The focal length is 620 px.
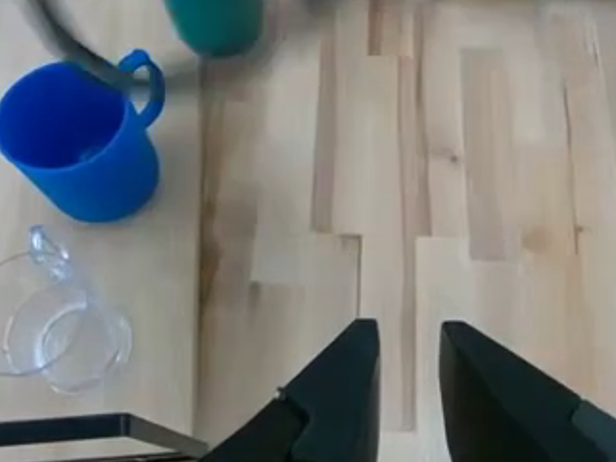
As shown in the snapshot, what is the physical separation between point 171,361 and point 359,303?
0.148 metres

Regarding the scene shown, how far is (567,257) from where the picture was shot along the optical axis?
49.1 cm

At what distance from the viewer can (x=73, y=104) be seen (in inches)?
17.99

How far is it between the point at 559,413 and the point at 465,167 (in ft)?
1.578

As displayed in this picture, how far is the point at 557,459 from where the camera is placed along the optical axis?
5.8 centimetres

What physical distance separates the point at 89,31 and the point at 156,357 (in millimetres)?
301

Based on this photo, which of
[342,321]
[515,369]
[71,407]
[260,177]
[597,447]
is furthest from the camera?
[260,177]

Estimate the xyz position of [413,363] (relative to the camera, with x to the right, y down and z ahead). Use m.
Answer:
(0.080, 0.100, 0.464)

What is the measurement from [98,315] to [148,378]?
0.060 metres

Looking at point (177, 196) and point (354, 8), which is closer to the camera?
point (177, 196)

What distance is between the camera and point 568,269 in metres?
0.487

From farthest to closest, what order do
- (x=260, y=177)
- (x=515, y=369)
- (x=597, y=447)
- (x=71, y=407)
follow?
(x=260, y=177), (x=71, y=407), (x=515, y=369), (x=597, y=447)

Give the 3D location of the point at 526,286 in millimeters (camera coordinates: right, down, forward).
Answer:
(175, 44, 483)

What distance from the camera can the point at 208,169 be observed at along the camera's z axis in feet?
1.789

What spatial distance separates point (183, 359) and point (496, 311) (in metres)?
0.238

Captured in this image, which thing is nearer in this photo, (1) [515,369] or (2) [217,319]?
(1) [515,369]

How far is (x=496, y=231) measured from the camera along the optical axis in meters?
0.504

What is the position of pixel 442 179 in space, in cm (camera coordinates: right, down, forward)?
(11.6, -4.4, 52.7)

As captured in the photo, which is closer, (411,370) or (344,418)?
(344,418)

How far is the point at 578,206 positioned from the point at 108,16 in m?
0.441

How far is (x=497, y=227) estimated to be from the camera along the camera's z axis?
50.6 cm

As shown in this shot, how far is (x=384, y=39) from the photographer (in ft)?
1.948

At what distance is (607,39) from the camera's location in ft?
1.904
